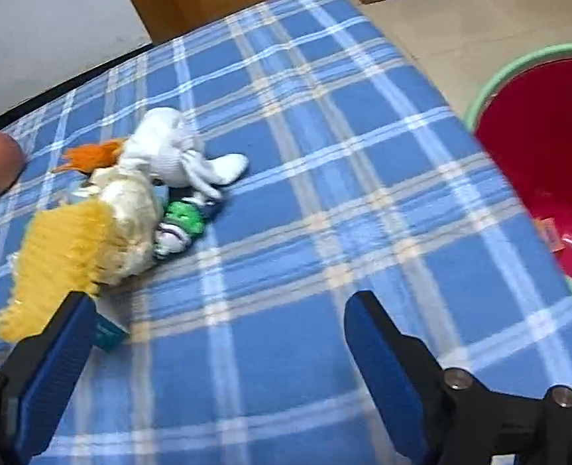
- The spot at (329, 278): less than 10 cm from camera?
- Nope
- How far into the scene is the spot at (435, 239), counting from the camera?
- The range from the camera to the spot at (435, 239) is 20.7 cm.
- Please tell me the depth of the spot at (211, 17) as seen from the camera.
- From the viewpoint of this photo, the spot at (211, 17) is 165.3 cm away.
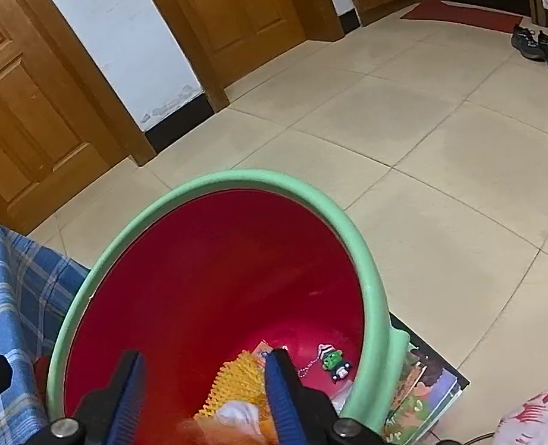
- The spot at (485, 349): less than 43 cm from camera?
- Nope
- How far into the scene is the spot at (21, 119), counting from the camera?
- The range from the camera to the spot at (21, 119) is 135.1 cm.
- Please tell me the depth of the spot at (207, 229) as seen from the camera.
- From the viewpoint of this photo, the spot at (207, 229) is 30.7 cm away.
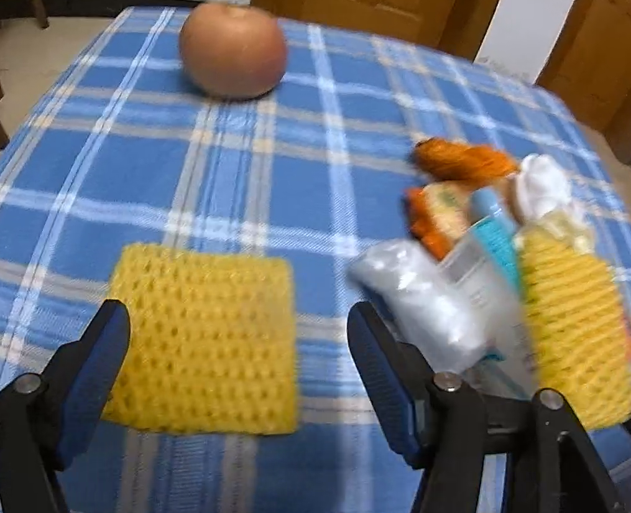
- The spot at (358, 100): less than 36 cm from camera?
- Yep
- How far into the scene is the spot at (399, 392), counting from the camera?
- The range from the camera to the spot at (399, 392) is 8.1 cm.
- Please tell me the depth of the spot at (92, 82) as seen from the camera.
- From the viewpoint of this photo, the spot at (92, 82) is 23.0 cm away.
